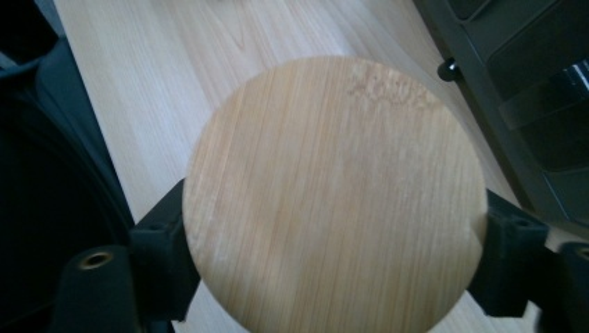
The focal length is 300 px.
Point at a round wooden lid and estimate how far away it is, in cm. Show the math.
Position in the image: (334, 193)
Edge pixels: (184, 194), (485, 194)
Span in pixels = 485 - 184 = 301 px
True span ≈ 6.5 cm
Depth = focal length * true span / span in pixels = 300 * 6.5 / 301 = 6.5 cm
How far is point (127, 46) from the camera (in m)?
0.239
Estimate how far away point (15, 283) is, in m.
0.171
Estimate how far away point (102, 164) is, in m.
0.249
